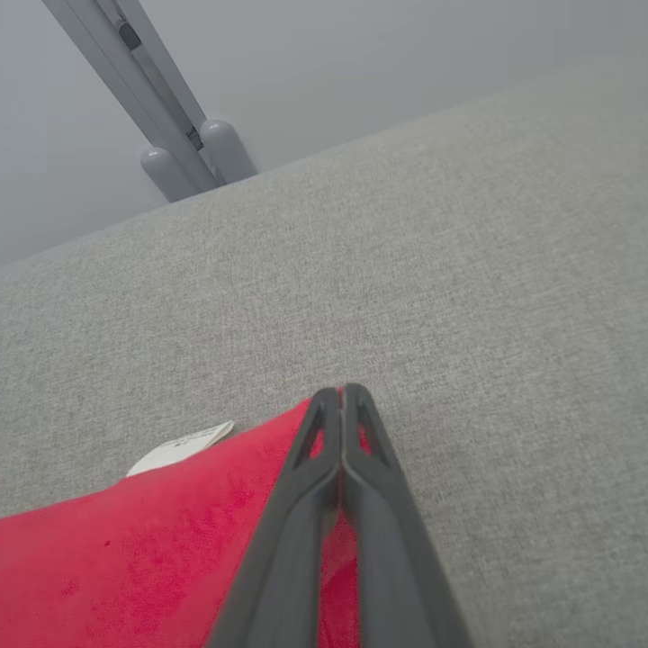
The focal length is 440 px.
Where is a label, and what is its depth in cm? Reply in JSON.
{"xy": [179, 447], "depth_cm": 16.3}
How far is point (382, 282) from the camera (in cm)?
17.9
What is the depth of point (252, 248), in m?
0.21
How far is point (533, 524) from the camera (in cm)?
12.5
